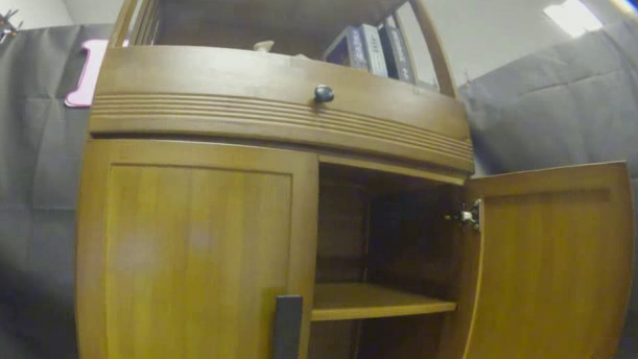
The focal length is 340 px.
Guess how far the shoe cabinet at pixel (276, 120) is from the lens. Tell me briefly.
About 40 cm from the camera.

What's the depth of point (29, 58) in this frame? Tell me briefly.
80 cm or so.

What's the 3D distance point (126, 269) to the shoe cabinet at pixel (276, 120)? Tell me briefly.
Looks like 26 cm.

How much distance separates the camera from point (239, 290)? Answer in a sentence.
I'd estimate 34 cm.

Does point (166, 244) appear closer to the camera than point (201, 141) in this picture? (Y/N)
Y

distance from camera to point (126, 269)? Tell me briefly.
Looks like 29 cm.

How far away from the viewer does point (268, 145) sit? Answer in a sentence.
The depth is 40 cm.

